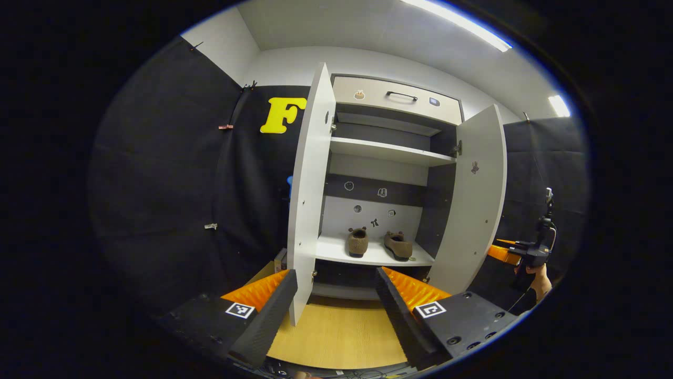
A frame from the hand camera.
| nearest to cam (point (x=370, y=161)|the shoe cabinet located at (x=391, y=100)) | shoe cabinet located at (x=391, y=100) |
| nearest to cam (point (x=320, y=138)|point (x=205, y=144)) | point (x=320, y=138) |
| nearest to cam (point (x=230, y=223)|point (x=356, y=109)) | point (x=356, y=109) |
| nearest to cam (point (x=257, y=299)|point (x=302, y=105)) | point (x=257, y=299) |
